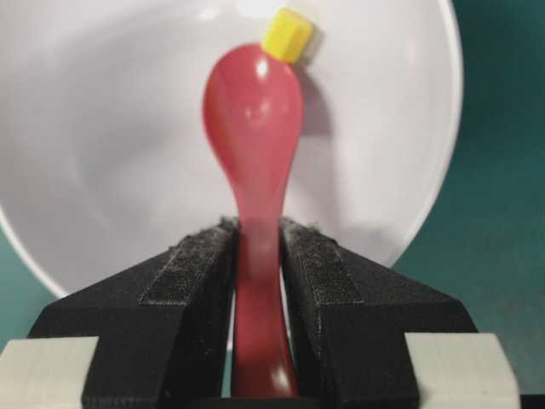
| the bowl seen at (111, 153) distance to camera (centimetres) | 23 |
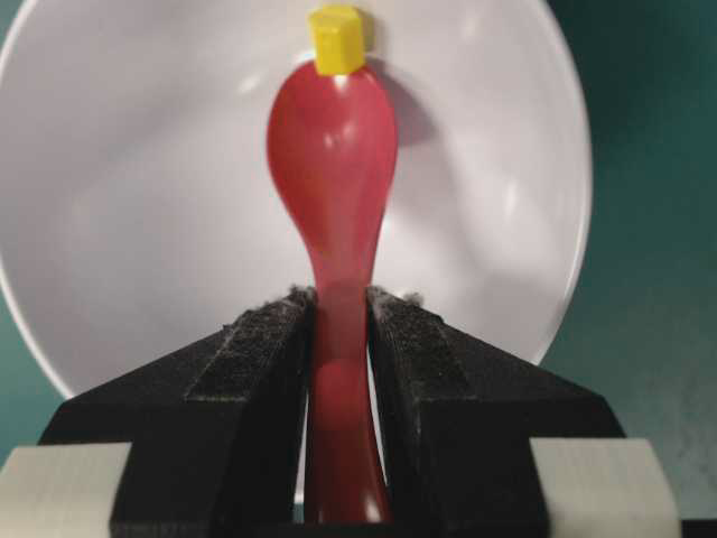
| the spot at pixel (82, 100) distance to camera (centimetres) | 20 |
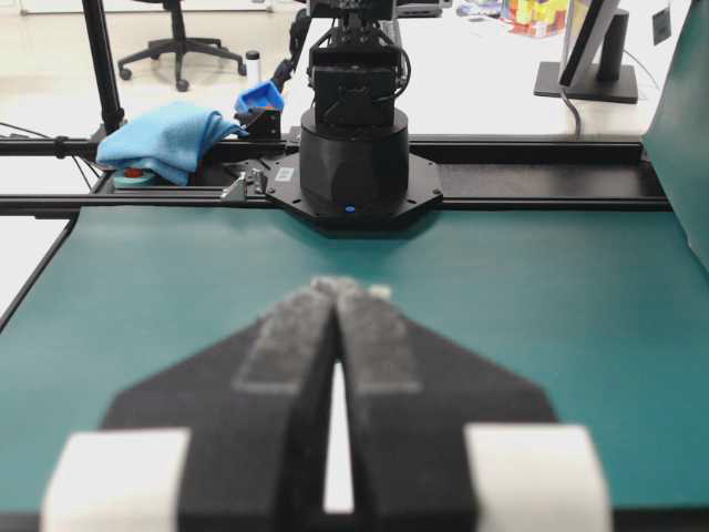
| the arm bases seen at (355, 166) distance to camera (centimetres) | 71 |
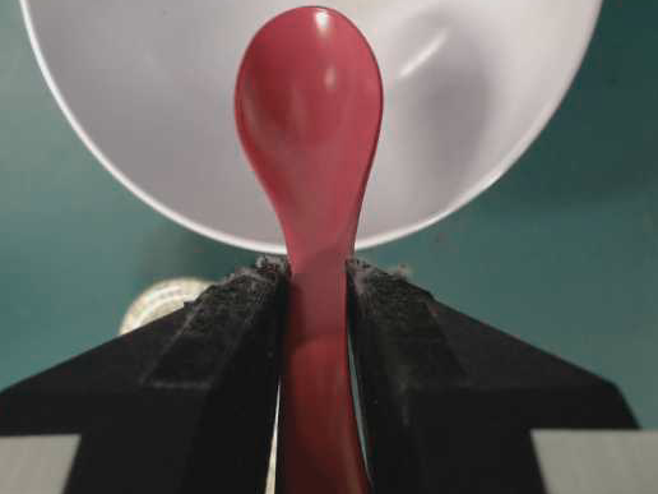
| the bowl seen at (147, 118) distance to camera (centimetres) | 24 |
